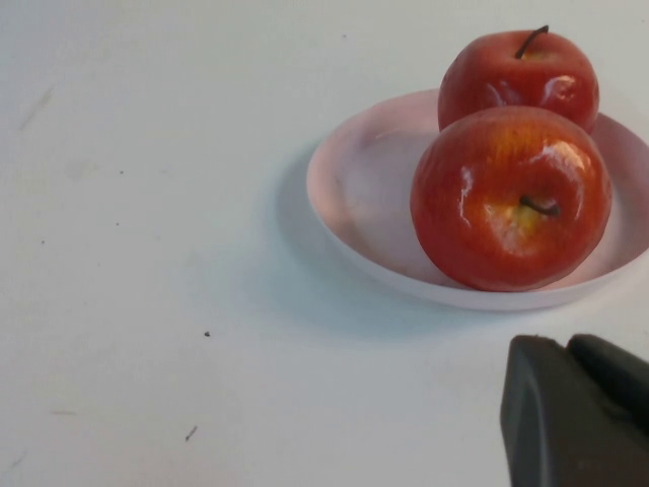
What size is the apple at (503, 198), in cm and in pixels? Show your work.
True size: about 8.0 cm
Edges: (411, 198), (610, 198)
Apparent size = 610 - 411 = 199 px
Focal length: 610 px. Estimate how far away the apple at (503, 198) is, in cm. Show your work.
Distance from the camera = focal length * true size / apparent size = 610 * 8.0 / 199 = 24.5 cm
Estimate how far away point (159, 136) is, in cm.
41.4
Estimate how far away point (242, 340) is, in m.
0.277
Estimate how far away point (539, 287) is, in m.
0.268
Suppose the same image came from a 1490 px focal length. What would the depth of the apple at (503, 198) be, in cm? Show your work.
Distance from the camera = focal length * true size / apparent size = 1490 * 8.0 / 199 = 59.9 cm
